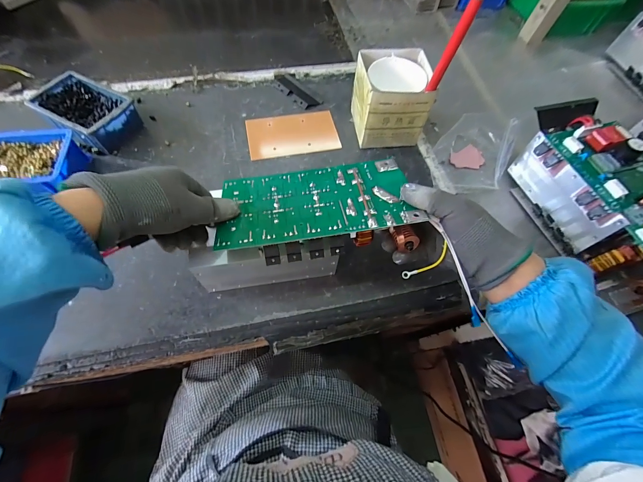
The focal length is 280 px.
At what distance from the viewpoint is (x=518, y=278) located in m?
0.28

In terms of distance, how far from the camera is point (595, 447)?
249 millimetres

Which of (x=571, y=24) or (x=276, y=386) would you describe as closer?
(x=276, y=386)

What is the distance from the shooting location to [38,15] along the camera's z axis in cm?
70.9

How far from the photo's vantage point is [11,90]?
53.3 cm

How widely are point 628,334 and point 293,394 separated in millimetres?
420

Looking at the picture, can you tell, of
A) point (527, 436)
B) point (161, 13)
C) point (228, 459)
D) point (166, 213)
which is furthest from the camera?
point (161, 13)

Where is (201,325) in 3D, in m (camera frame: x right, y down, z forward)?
(-0.150, 0.106, 0.352)

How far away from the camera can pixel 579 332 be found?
10.13 inches

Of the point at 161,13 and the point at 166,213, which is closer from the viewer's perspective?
the point at 166,213

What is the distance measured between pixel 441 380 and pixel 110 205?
0.94 m

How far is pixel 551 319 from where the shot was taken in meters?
0.26

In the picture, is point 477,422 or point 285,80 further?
point 477,422

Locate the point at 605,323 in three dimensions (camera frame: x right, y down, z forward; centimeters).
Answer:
(26.2, 7.6, 26.0)

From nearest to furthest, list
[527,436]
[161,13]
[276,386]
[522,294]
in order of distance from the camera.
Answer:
[522,294], [276,386], [527,436], [161,13]

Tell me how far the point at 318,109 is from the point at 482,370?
0.69 metres

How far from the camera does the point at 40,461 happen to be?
665mm

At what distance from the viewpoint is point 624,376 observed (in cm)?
24.9

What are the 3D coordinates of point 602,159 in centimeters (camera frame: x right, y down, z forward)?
(38.4, -11.1, 38.5)

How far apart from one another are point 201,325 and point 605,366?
16.54 inches

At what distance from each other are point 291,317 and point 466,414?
0.69 metres

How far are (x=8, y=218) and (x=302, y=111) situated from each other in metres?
0.48

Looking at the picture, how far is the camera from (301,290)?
38.1 cm
